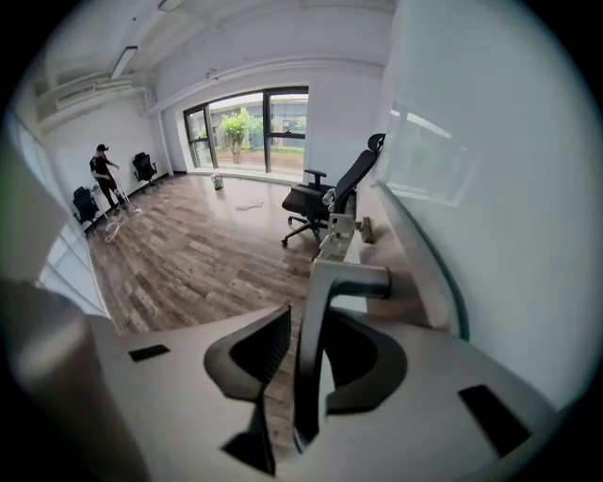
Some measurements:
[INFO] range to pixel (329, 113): 179 cm
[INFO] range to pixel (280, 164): 296 cm
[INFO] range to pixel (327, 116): 183 cm
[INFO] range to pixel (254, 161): 310 cm
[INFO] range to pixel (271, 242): 162 cm
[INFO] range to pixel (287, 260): 144 cm
